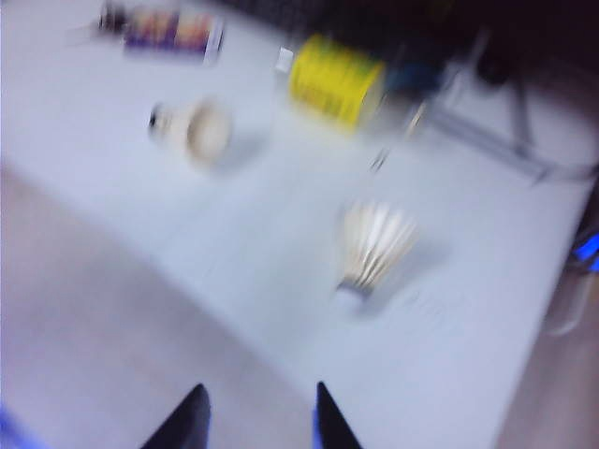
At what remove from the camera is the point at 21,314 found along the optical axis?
0.397 metres

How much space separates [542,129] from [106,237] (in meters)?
0.492

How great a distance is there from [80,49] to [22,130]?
136mm

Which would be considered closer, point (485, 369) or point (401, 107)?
point (485, 369)

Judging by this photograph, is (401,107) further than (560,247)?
Yes

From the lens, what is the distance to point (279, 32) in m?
0.530

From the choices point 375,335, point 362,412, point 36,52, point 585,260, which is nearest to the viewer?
point 362,412

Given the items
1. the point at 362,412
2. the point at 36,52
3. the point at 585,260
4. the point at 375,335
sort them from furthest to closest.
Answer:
1. the point at 36,52
2. the point at 585,260
3. the point at 375,335
4. the point at 362,412

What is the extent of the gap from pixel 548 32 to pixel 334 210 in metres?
0.256

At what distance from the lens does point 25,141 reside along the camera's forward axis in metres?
0.433

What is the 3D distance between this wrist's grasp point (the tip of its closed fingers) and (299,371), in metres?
0.246

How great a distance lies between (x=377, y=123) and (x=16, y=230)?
1.299 ft

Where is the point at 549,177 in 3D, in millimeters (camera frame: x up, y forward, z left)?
(48, 445, -255)

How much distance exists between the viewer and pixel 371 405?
31.9 centimetres

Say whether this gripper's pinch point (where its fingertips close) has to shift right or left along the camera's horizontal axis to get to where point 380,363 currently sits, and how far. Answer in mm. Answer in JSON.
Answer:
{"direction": "right", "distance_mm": 68}

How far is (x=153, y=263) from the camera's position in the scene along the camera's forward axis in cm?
37.2

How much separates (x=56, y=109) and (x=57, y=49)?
0.345ft

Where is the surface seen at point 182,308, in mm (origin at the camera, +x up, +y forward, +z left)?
(-82, 410, 118)

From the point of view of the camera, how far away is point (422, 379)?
331mm

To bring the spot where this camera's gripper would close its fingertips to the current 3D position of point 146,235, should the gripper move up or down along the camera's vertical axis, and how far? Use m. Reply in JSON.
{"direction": "up", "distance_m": 0.026}

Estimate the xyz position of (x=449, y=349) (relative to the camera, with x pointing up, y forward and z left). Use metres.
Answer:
(-0.102, 0.345, -0.117)

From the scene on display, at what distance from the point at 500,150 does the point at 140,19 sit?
46.1 centimetres

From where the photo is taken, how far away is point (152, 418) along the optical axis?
1.171 ft

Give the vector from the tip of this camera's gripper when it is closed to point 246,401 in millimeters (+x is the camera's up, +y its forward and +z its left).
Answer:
(-117, 273, 41)

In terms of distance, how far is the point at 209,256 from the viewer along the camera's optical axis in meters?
0.377

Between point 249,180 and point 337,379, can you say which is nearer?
point 337,379

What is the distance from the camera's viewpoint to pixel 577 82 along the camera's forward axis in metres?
0.504
